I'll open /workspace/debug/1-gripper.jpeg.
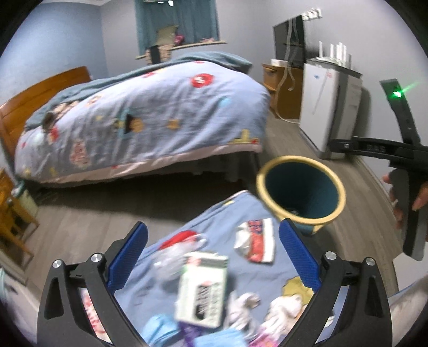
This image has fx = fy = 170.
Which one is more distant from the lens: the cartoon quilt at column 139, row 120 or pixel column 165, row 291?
The cartoon quilt at column 139, row 120 is further.

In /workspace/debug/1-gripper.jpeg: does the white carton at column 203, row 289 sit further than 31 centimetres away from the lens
Nope.

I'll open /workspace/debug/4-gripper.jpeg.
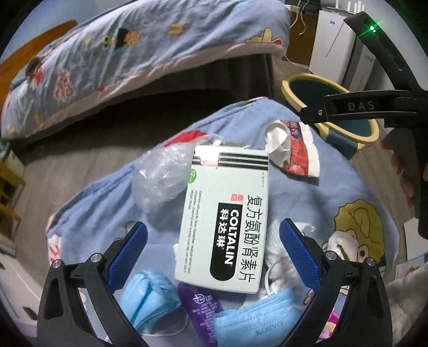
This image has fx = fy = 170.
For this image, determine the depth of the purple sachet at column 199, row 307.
Maybe 11.2 centimetres.

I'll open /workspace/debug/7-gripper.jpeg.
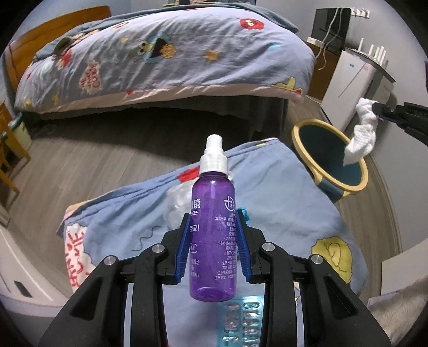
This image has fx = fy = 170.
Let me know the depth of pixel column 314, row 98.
It's roughly 117.5 centimetres from the lens.

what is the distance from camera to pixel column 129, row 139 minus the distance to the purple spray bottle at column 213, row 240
My estimate is 57.4 centimetres.

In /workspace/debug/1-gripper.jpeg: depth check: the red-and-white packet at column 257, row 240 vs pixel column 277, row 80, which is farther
Looks like pixel column 277, row 80.

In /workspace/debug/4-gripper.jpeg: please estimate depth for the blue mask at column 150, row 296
11.7 centimetres from the camera.

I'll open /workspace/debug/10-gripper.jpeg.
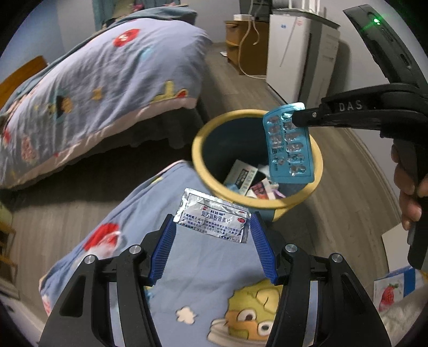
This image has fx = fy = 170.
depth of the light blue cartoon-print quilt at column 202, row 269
Looks like 21.0 centimetres.

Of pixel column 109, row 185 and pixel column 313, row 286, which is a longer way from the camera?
Pixel column 109, row 185, by depth.

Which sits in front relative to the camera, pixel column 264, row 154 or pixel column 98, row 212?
Pixel column 264, row 154 is closer to the camera.

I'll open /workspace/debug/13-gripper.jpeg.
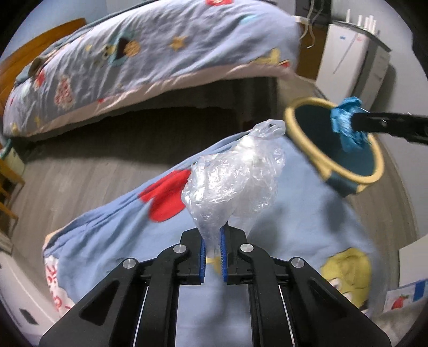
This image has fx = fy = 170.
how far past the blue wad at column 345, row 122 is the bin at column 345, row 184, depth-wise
Around 8.6 centimetres, I think.

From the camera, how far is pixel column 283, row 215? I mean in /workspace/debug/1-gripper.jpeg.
Approximately 33.3 centimetres.

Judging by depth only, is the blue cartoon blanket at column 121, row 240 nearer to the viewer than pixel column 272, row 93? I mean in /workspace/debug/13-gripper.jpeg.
Yep.

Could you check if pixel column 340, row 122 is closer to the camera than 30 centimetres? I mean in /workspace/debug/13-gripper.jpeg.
Yep.

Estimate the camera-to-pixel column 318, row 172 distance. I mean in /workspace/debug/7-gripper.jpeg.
Depth: 29.5 centimetres.

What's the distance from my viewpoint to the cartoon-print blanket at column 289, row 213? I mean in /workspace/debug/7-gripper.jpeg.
Maybe 26.7 centimetres.

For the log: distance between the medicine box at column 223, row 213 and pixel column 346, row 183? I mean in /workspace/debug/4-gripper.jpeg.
About 20.3 centimetres apart.

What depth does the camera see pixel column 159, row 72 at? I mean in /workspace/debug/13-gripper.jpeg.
Looks like 34.8 centimetres.

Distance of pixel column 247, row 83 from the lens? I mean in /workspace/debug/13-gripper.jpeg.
39.0 centimetres or so.

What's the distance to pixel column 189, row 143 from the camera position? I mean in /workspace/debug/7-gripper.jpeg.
Depth: 67.3 centimetres.

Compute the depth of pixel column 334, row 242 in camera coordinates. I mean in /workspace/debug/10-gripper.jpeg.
40.7 centimetres from the camera.

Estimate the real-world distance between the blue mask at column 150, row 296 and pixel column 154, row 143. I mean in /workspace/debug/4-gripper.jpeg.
The distance is about 53.5 centimetres.

